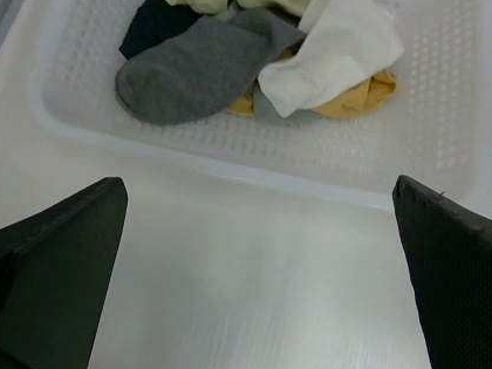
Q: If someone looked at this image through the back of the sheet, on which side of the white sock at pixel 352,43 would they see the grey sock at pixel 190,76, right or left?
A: Right
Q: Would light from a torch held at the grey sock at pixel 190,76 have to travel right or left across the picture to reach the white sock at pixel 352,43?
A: Right
